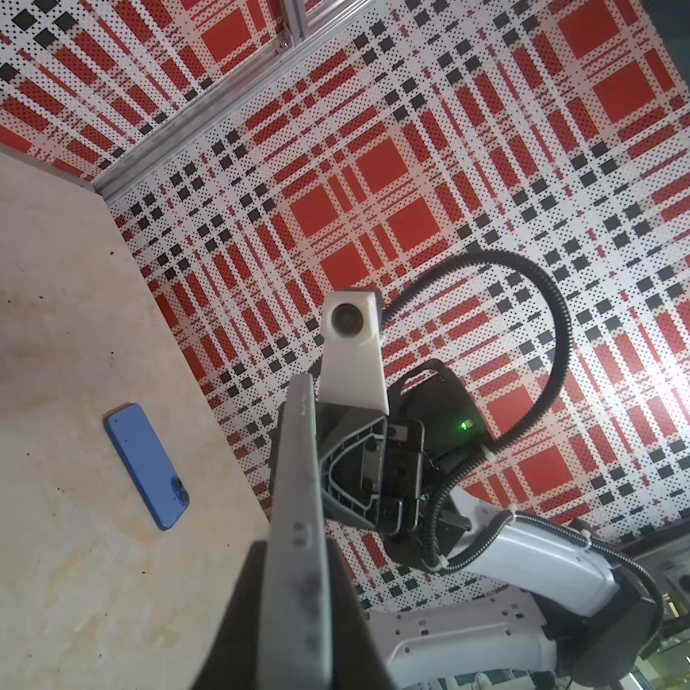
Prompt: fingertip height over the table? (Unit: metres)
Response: About 0.278 m

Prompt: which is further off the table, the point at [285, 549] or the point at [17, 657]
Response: The point at [285, 549]

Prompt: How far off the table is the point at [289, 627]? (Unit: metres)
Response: About 0.290 m

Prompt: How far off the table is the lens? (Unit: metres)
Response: About 0.322 m

